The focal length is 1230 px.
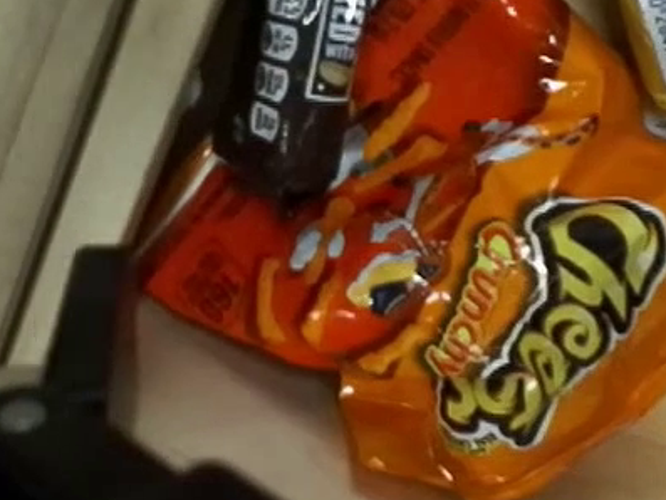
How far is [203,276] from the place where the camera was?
10.77 inches

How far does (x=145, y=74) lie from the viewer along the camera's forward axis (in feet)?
0.65

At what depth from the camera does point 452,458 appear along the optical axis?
0.28 meters

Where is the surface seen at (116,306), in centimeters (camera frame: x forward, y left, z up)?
(13.9, 2.5, -0.6)

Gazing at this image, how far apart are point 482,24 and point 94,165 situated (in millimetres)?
97

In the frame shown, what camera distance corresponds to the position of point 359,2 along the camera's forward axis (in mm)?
245

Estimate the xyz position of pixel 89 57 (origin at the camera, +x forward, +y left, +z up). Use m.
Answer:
(0.180, 0.036, 0.029)

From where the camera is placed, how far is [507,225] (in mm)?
263

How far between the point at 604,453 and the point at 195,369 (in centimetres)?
11.4

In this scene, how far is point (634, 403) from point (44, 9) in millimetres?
159

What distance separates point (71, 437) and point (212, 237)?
0.524ft

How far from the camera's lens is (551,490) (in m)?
0.31

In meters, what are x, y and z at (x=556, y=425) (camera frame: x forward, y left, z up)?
(0.272, -0.047, -0.037)

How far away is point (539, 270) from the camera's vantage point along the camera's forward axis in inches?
10.34

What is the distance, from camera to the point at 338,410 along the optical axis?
28.7cm

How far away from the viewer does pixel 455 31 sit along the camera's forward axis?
261mm
